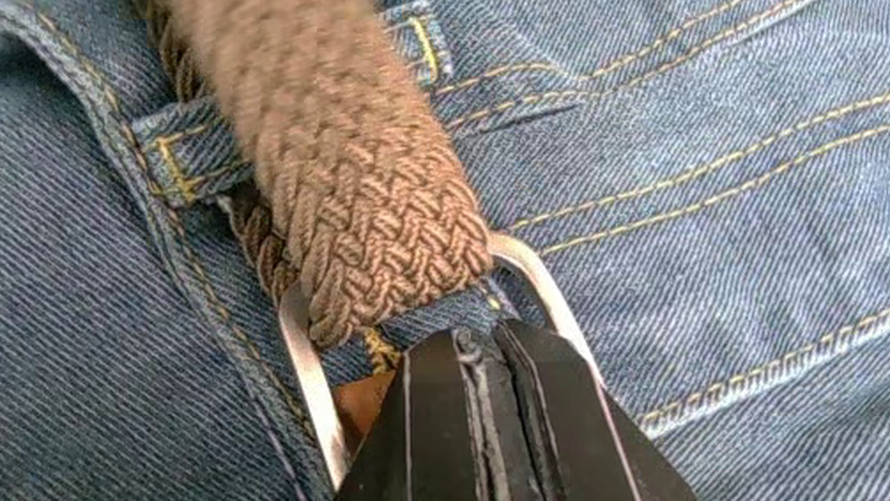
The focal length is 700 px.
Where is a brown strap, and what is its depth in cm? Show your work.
Pixel: (361, 179)
Edge pixels: (233, 124), (392, 50)
Span in pixels = √((392 − 233)² + (124 − 50)²) = 175 px
Physical span ≈ 2.4 cm
Distance = focal length × physical span ÷ span in pixels = 700 × 2.4 ÷ 175 = 9.6 cm
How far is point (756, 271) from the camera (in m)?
0.120
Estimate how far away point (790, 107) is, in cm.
13.7
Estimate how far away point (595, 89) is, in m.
0.130
